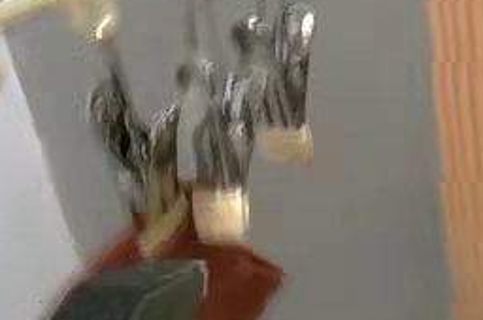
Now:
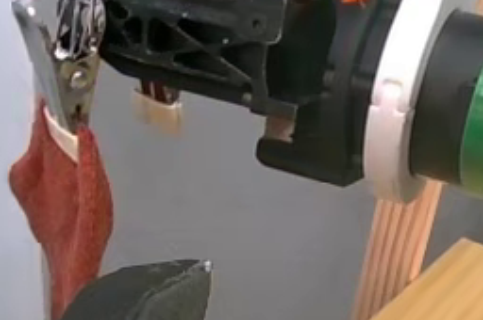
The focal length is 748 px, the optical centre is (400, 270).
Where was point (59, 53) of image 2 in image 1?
moved
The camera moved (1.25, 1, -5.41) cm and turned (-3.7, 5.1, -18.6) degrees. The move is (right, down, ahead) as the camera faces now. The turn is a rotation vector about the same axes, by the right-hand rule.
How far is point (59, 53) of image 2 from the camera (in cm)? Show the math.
Match in image 1: it moved, so can't triangulate
Depth ≈ 18.8 cm
